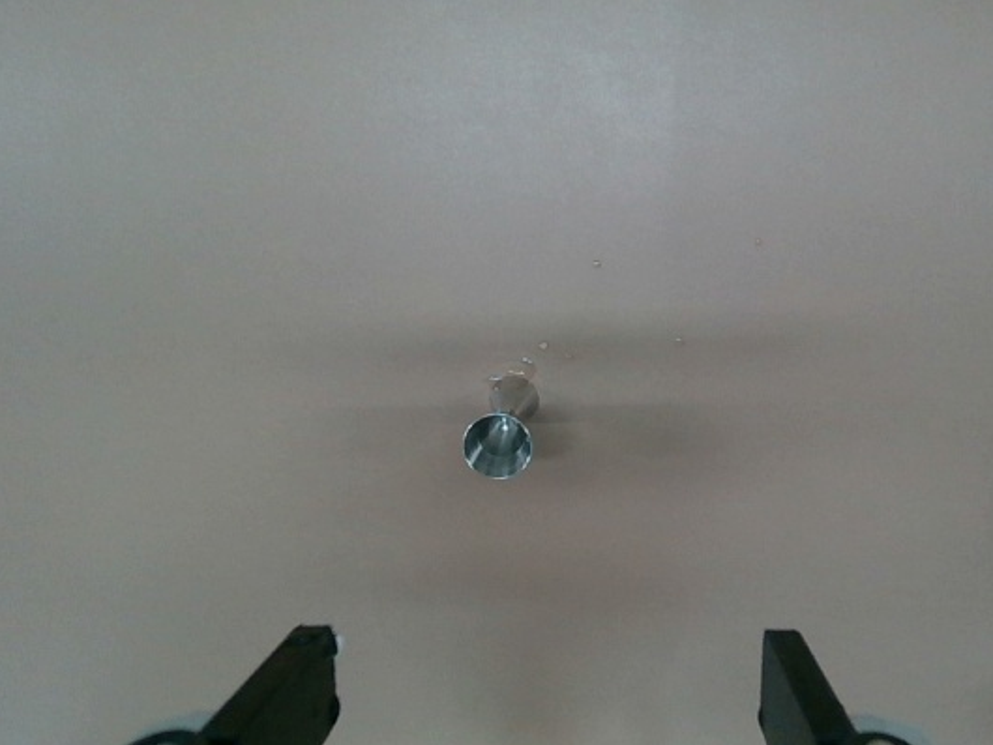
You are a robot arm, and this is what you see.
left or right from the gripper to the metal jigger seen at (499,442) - left
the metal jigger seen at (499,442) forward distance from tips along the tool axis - 359mm
